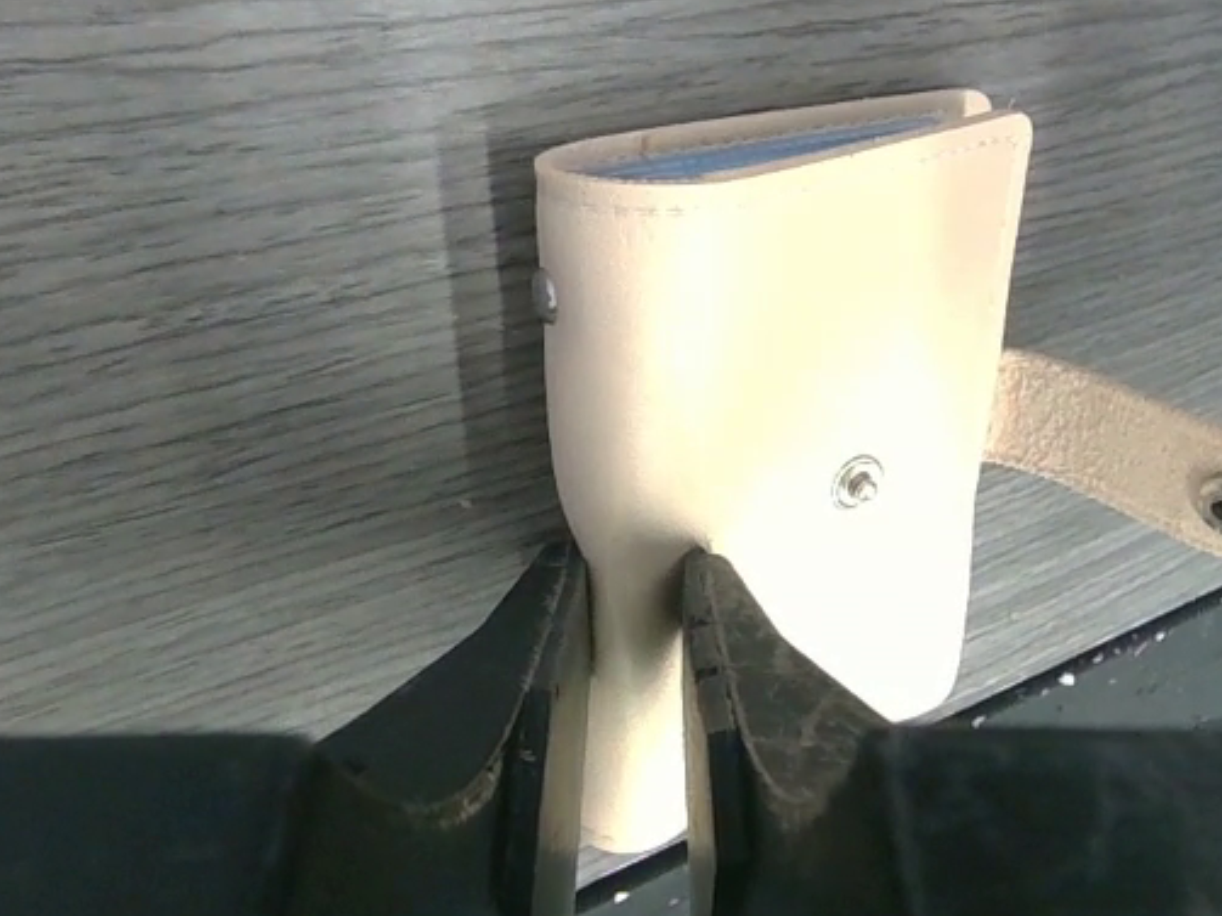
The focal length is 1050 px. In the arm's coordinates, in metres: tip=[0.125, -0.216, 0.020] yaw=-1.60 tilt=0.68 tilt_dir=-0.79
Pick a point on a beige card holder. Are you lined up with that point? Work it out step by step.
Beige card holder: pixel (793, 392)
Where the gripper would land if it went straight down: (623, 579)
Error right in the picture ≈ 0.019 m
Error up in the picture ≈ 0.030 m
Picture right, in the arm's axes = (cos(yaw), sin(yaw)) = (cos(-1.60), sin(-1.60)) = (-0.029, -1.000)
Picture up, in the arm's axes = (-sin(yaw), cos(yaw)) = (1.000, -0.029)
Move = error right * picture right + error up * picture up = 0.019 * (-0.029, -1.000) + 0.030 * (1.000, -0.029) = (0.029, -0.020) m
New position = tip + move = (0.125, -0.216) + (0.029, -0.020) = (0.154, -0.236) m
Length of the move = sqrt(0.029^2 + (-0.020)^2) = 0.035 m
Lined up (within 0.02 m)? 0.035 >= 0.02, so no
